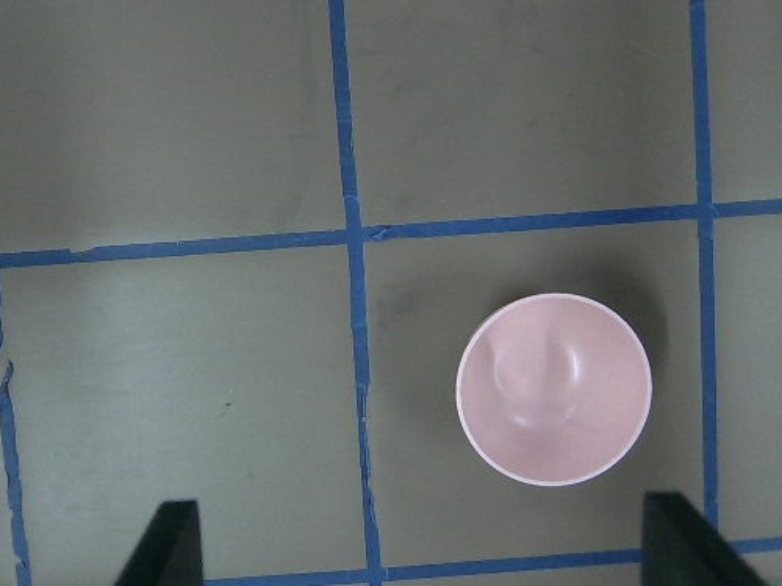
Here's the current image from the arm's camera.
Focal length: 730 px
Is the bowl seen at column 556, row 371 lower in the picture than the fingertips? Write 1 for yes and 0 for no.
0
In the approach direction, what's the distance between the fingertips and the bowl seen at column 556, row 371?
about 31.8 centimetres
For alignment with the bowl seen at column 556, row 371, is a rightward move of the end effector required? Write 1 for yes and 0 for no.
1
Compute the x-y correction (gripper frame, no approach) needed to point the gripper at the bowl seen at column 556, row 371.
11.3 centimetres right, then 5.4 centimetres down
